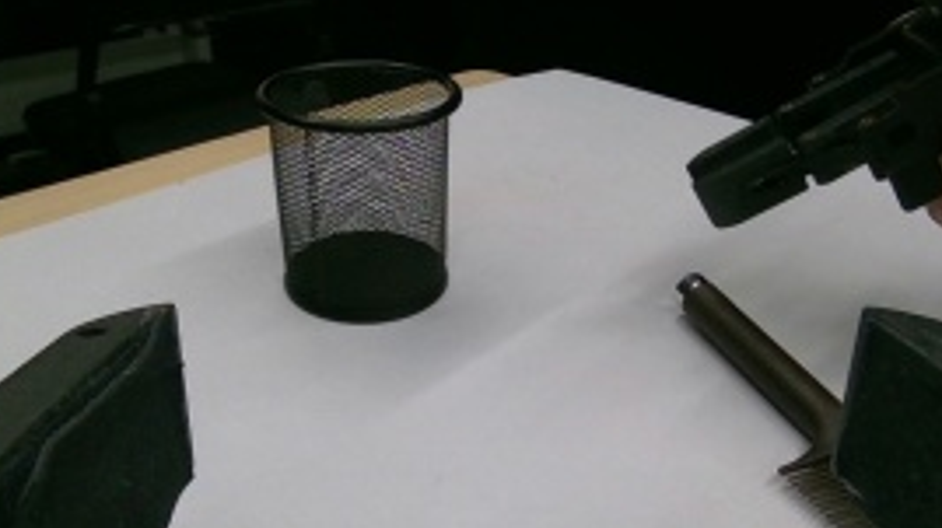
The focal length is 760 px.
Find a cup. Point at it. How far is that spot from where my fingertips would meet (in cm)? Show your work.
Where the fingertips would meet: at (533, 356), depth ≈ 11.2 cm
Cup: at (386, 250), depth ≈ 34.5 cm
Ahead = object depth - fingertip depth = 34.5 - 11.2 = 23.3 cm
Right of the fingertips ≈ -4.5 cm
Down from the fingertips ≈ -4.4 cm
Distance = √(ahead² + right² + down²) = √(23.3² + (-4.5)² + (-4.4)²) = 24.1 cm
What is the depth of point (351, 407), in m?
0.314
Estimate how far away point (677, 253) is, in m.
0.431
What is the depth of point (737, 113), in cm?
131.2
